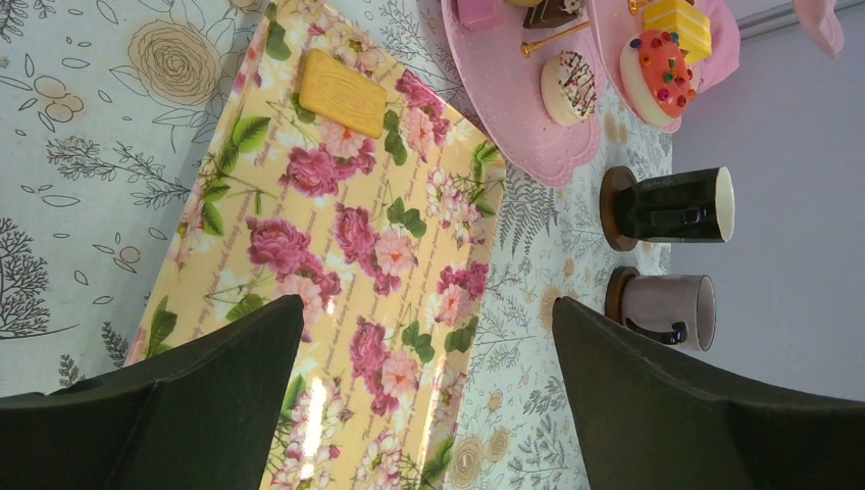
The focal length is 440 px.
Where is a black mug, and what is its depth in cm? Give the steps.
Pixel: (674, 208)
Opposite edges: (673, 174), (674, 241)
Size in pixels = sqrt((674 - 673)**2 + (241 - 174)**2) = 67 px
True size ~ 7.4 cm
Depth = focal length * true size / size in pixels = 440 * 7.4 / 67 = 48.6 cm
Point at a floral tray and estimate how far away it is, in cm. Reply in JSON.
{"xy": [341, 218], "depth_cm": 26.2}
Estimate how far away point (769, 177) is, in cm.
68.2
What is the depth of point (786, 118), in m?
0.676
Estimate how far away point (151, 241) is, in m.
0.196
